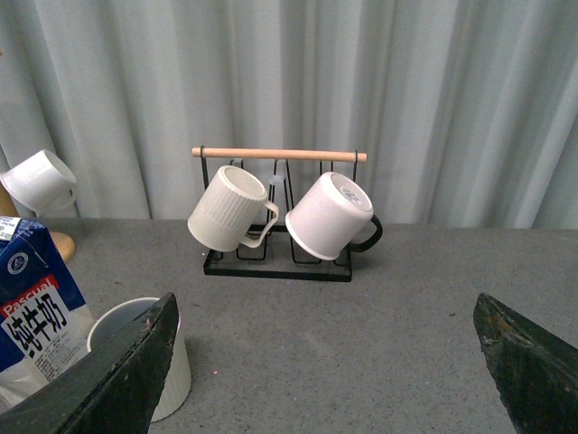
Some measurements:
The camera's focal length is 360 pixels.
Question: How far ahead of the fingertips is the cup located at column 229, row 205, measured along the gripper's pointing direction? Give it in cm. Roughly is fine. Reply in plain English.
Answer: The remaining forward travel before the fingers are even with the cup located at column 229, row 205 is 34cm.

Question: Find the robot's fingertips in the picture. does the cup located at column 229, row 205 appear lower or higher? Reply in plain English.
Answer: In the picture, the cup located at column 229, row 205 appears higher than the robot's fingertips.

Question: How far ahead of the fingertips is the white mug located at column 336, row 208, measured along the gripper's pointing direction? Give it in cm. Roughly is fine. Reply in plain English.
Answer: The remaining forward travel before the fingers are even with the white mug located at column 336, row 208 is 32cm.

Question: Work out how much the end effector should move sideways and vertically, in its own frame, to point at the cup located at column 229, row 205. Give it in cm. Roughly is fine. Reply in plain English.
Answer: In the gripper's own frame, pointing the fingers straight at the cup located at column 229, row 205 calls for a shift of 9cm to the left and 15cm down.

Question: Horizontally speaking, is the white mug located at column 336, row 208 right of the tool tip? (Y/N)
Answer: Y

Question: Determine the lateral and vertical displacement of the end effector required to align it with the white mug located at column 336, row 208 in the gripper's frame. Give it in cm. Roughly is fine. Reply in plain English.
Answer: To line the gripper up with the white mug located at column 336, row 208 in its own frame, it should move 5cm to the right and 14cm down.

